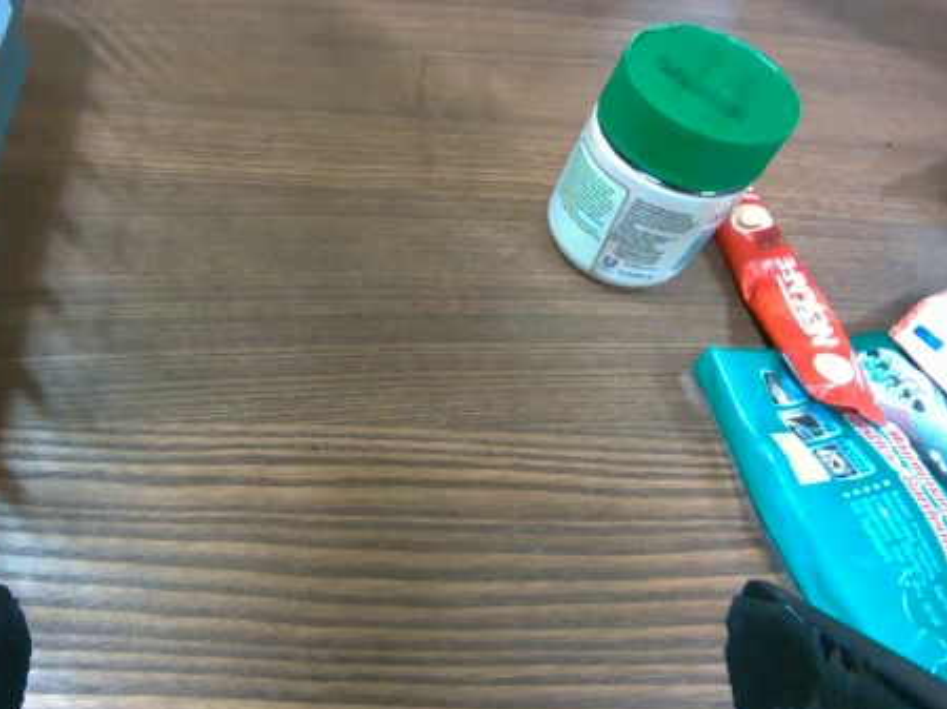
* **the red sachet L/R:** Right.
* **TCP to the red sachet along tool axis:** 20.8 cm.
